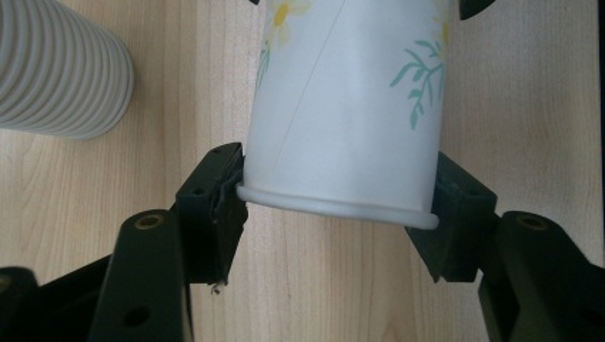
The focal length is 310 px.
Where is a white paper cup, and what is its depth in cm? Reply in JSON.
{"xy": [346, 126], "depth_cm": 6.9}
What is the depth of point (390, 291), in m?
0.16
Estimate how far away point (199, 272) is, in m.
0.08
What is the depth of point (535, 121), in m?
0.15
